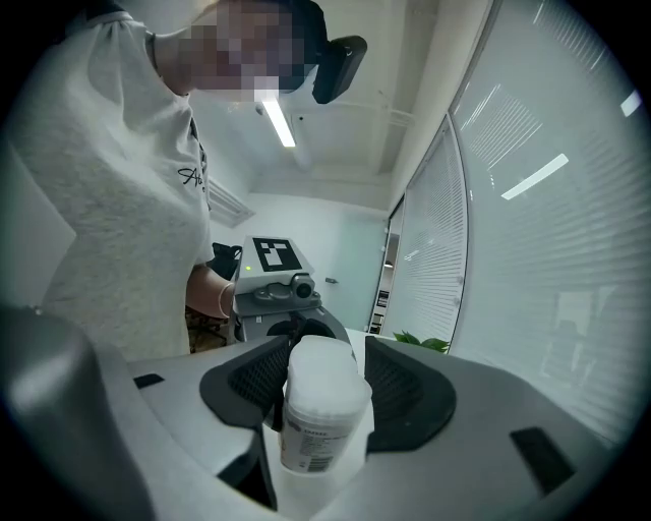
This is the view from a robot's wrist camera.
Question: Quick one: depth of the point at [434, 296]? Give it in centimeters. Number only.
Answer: 74

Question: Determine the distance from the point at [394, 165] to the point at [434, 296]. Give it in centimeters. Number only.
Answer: 283

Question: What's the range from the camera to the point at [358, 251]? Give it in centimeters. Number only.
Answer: 254

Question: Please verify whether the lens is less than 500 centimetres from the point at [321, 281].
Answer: yes

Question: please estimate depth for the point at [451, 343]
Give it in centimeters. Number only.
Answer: 50

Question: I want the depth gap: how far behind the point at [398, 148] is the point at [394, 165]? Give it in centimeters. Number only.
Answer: 40

